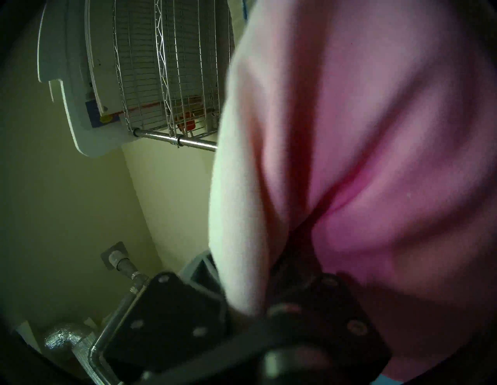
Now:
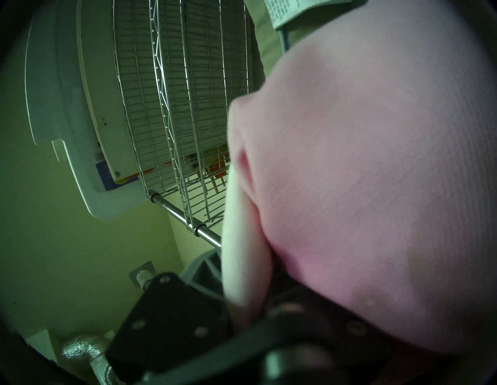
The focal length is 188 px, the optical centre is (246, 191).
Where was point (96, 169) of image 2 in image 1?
[86, 107]
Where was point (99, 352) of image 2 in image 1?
[79, 338]
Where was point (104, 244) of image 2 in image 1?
[74, 224]
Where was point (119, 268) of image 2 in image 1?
[91, 249]
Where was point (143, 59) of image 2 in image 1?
[135, 14]
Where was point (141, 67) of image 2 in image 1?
[131, 22]
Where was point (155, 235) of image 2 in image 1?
[124, 214]
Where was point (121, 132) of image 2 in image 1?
[111, 72]
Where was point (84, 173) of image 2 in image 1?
[75, 110]
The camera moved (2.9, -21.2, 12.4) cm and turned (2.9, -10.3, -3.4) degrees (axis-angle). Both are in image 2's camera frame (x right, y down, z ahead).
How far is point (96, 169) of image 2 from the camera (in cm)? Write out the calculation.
Match in image 1: (86, 107)
Lens distortion: too large to triangulate
Estimated depth ≈ 49.9 cm
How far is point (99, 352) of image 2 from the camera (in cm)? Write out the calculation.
Match in image 1: (79, 338)
Lens distortion: too large to triangulate
Estimated depth ≈ 135.6 cm
